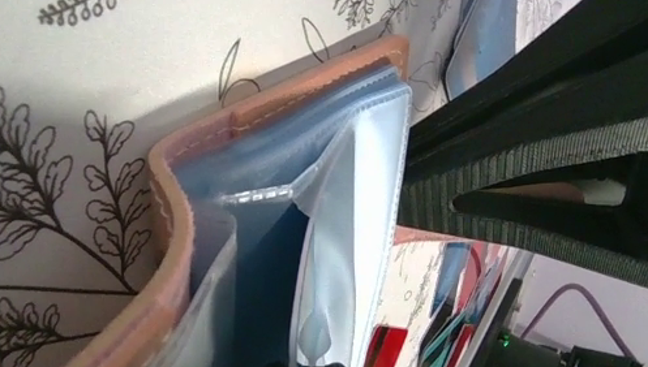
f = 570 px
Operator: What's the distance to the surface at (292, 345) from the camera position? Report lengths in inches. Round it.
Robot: 4 in.
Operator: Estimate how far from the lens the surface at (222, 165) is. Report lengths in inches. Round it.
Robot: The depth is 3 in.
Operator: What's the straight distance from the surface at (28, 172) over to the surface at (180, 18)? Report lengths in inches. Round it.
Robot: Close to 1 in.
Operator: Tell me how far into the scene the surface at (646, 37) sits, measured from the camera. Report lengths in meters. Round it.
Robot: Depth: 0.12 m.
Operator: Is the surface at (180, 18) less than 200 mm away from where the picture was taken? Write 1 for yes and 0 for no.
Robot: 1
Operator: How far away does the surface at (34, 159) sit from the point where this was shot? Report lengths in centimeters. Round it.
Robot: Depth: 5 cm.
